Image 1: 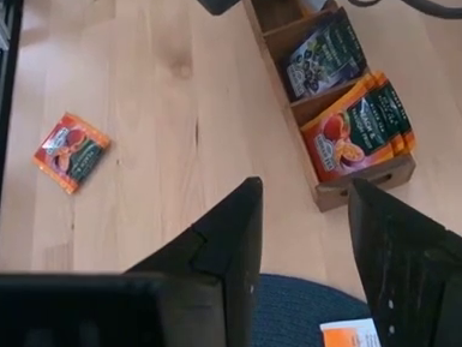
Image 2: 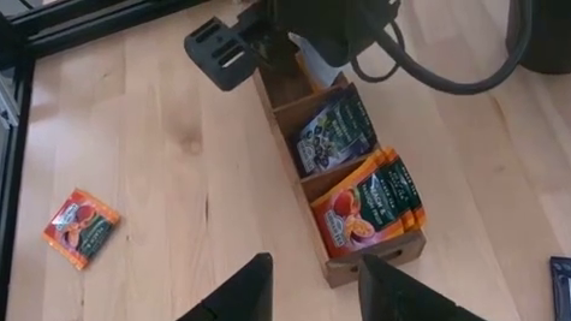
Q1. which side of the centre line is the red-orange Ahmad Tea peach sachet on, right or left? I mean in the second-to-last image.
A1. Left

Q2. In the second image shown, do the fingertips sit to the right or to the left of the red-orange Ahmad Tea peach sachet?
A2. Right

